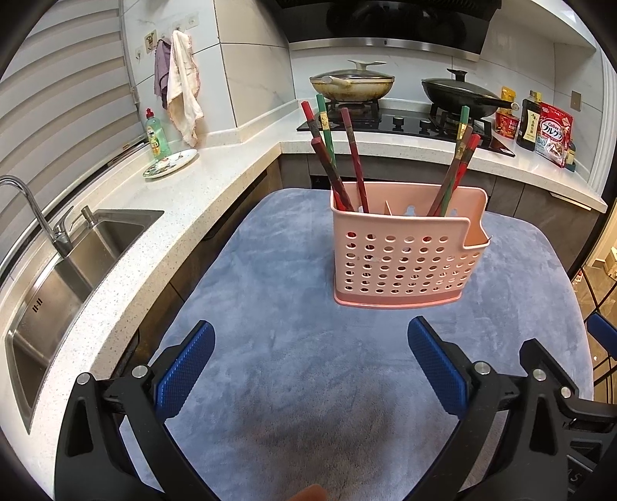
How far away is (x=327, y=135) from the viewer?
217 millimetres

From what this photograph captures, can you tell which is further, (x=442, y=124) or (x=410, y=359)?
(x=442, y=124)

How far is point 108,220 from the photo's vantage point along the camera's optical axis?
1.634 ft

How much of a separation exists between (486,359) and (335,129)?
72.7 cm

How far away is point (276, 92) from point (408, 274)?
97.2 cm

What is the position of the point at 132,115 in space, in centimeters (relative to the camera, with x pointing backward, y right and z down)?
(-64.4, -72.0, -54.7)

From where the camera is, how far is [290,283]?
0.341m

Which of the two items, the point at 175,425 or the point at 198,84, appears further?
the point at 198,84

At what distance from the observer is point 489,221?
1.309 feet

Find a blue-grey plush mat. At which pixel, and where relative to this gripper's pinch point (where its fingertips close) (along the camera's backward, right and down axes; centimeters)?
(309, 385), offset (-10.1, 0.0, 11.6)

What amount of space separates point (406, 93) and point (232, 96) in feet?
2.680

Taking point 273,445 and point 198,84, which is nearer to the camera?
point 273,445

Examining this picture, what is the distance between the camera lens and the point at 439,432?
168 mm

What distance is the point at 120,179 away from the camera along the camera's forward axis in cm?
66.0

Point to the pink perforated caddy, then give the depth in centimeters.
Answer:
[405, 258], 23.6 centimeters

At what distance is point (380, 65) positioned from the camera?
83.3 cm

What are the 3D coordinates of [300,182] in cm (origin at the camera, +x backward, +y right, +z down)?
(-76.0, -3.0, -22.1)

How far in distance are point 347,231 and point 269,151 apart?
1.609ft

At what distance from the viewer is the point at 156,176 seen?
58.5 cm

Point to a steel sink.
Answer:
(77, 254)
